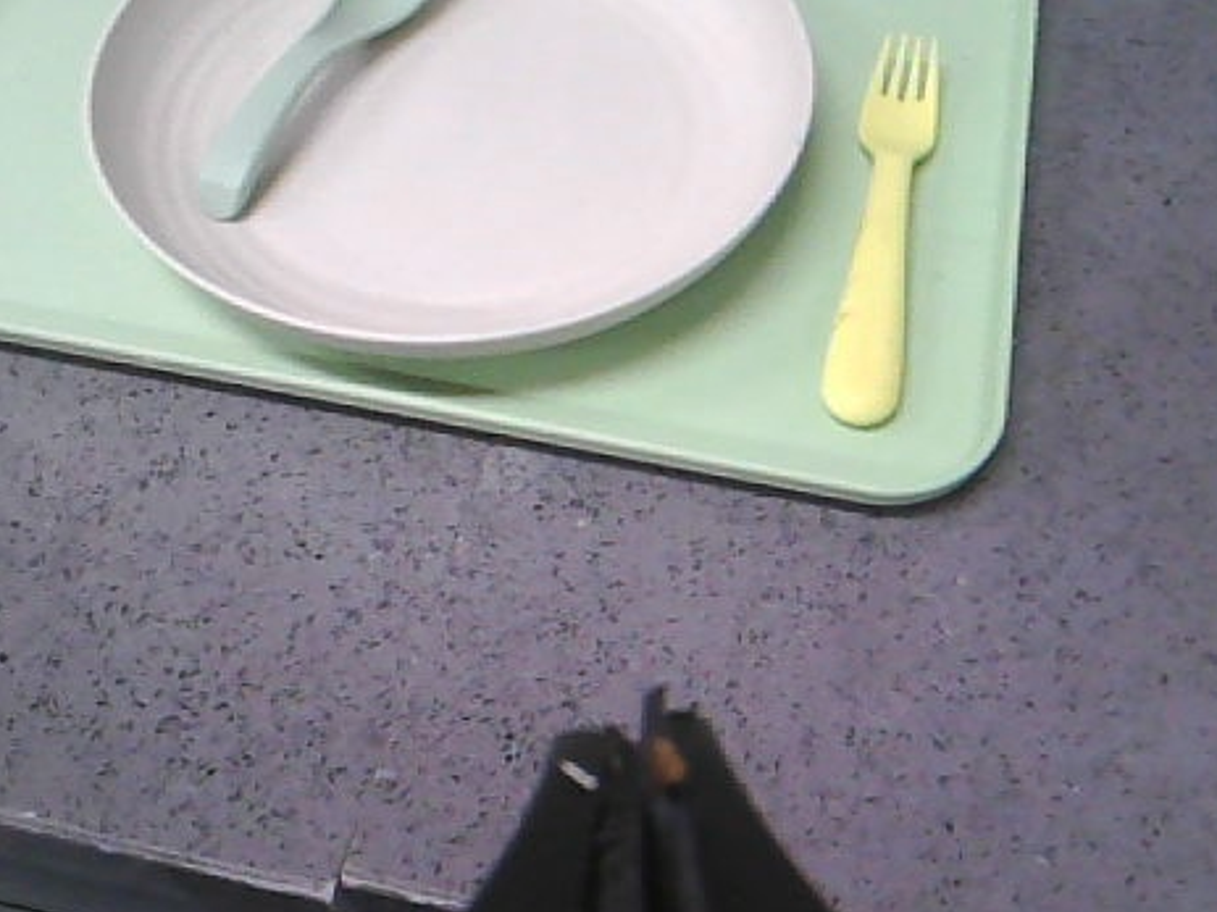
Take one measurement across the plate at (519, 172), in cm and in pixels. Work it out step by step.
Actual size ~ 21.6 cm
Opposite edges: (90, 114), (808, 114)
Size in the image = 808 - 90 = 718 px
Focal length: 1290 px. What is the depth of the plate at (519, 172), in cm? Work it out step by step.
Distance = focal length * actual size / size in the image = 1290 * 21.6 / 718 = 38.8 cm
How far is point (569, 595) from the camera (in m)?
0.338
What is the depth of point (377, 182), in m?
0.409
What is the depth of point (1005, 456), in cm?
36.2
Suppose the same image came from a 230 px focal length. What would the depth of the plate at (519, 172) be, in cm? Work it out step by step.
Distance = focal length * actual size / size in the image = 230 * 21.6 / 718 = 6.9 cm
